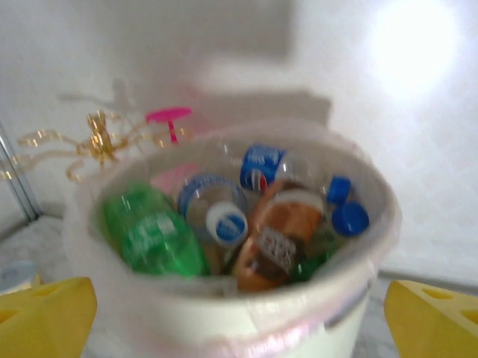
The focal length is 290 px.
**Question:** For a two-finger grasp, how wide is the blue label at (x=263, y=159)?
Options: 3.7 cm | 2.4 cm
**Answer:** 3.7 cm

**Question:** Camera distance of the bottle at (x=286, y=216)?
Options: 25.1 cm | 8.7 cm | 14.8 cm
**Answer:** 25.1 cm

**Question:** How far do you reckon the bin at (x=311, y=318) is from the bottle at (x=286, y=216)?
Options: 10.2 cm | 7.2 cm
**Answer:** 10.2 cm

